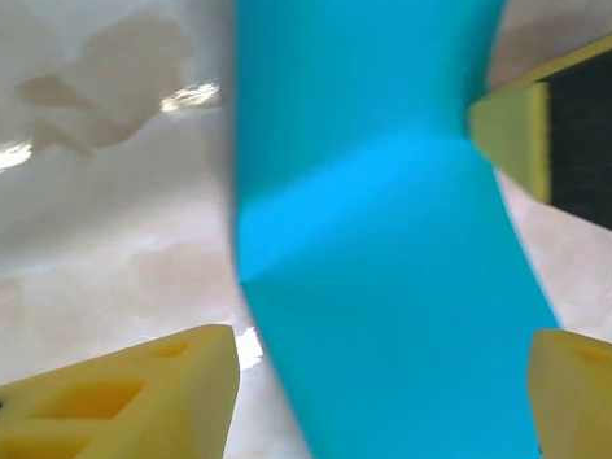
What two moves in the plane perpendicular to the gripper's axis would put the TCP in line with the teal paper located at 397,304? 5 millimeters right, 45 millimeters down
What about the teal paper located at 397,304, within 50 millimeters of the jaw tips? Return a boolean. false
